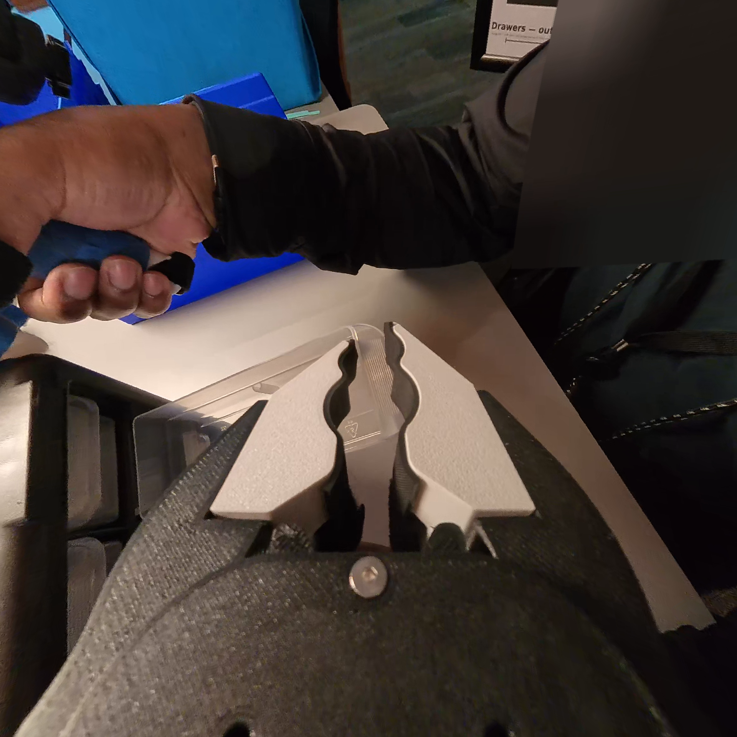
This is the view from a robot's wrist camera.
which one closer to camera, point column 166, row 338 or point column 19, row 473?
Point column 19, row 473 is closer.
Guess how far point column 693, row 473 is from the lens. [centimeters]
30.5 centimeters, roughly.
Are the camera and point column 21, row 394 separated by more than 6.4 centimeters?
yes
Please tell me the depth of point column 172, row 38 as seen from the camera. [centimeters]
Close to 53.8 centimeters.
